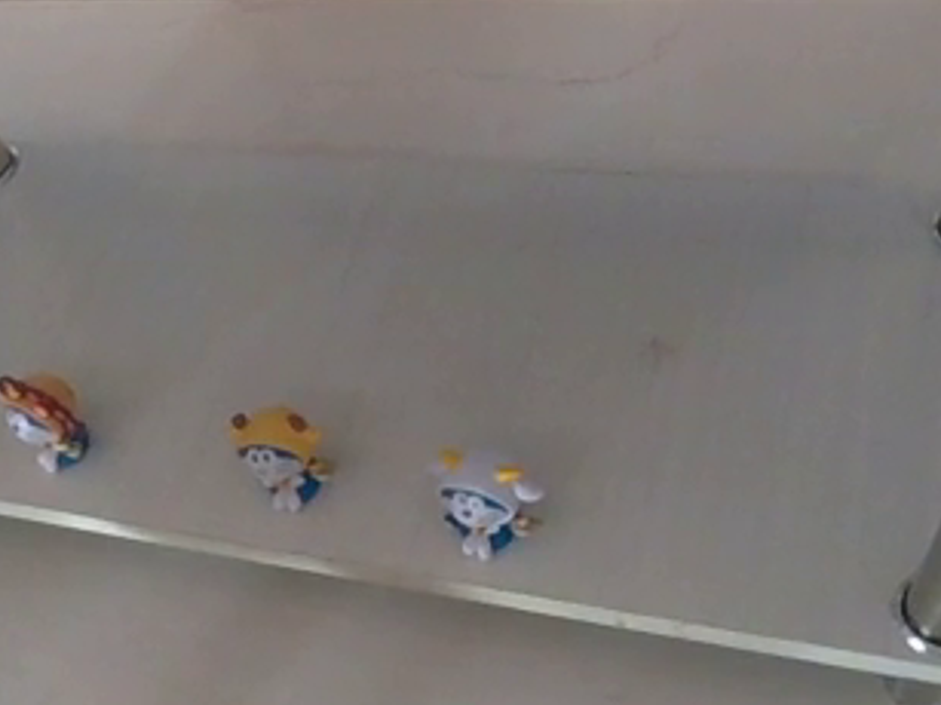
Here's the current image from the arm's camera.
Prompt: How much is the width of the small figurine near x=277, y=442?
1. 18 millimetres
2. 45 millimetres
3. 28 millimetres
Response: 3

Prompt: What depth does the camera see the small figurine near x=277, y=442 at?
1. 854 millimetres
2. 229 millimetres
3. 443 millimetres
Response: 3

